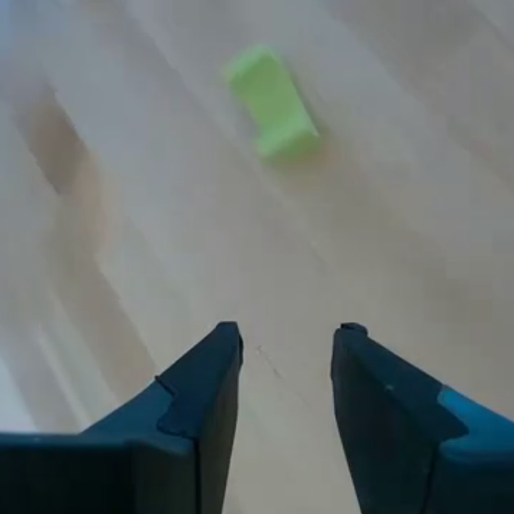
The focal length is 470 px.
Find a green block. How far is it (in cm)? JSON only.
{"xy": [272, 105], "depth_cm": 28.0}
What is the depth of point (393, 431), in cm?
7.0
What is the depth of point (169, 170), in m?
0.326
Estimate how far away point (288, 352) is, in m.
0.282
